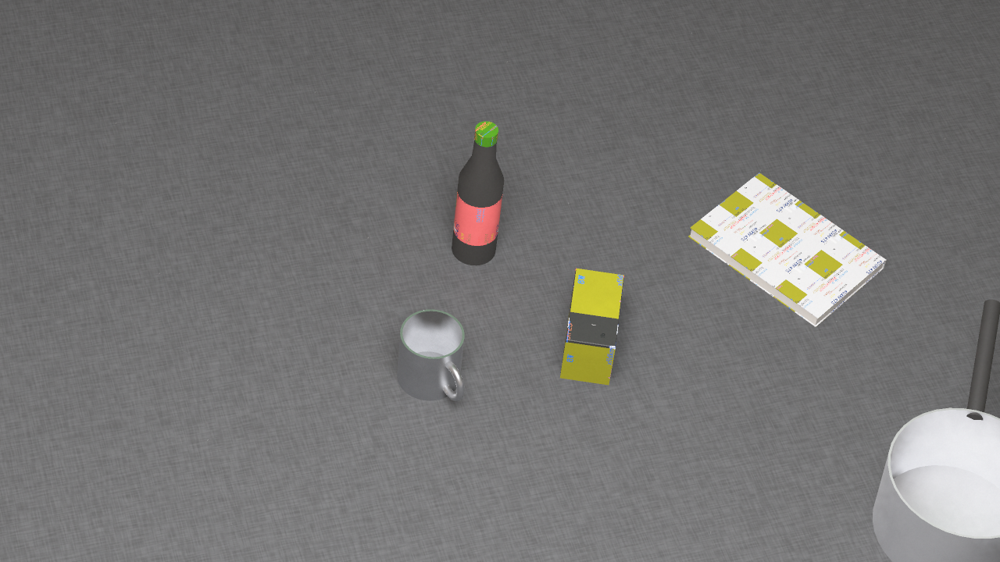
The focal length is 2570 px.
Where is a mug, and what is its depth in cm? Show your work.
Pixel: (431, 356)
Opposite edges: (430, 309), (430, 400)
Span in the image = 400 - 309 = 91 px
Actual span ~ 11.6 cm
Depth = focal length * actual span / span in the image = 2570 * 11.6 / 91 = 327.6 cm
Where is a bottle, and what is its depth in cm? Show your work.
Pixel: (479, 200)
Opposite edges: (457, 190), (502, 195)
Span in the image = sqrt((502 - 457)**2 + (195 - 190)**2) = 45 px
Actual span ~ 5.9 cm
Depth = focal length * actual span / span in the image = 2570 * 5.9 / 45 = 337.0 cm
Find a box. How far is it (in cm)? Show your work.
Pixel: (592, 326)
Opposite edges: (585, 380), (600, 272)
Span in the image = sqrt((600 - 585)**2 + (380 - 272)**2) = 109 px
Actual span ~ 14.5 cm
Depth = focal length * actual span / span in the image = 2570 * 14.5 / 109 = 341.9 cm
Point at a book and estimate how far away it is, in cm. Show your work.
Pixel: (787, 249)
Opposite edges: (722, 202), (852, 294)
Span in the image = sqrt((852 - 722)**2 + (294 - 202)**2) = 159 px
Actual span ~ 22.8 cm
Depth = focal length * actual span / span in the image = 2570 * 22.8 / 159 = 368.5 cm
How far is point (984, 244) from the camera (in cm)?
355.5
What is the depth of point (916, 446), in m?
3.242
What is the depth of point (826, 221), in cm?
353.5
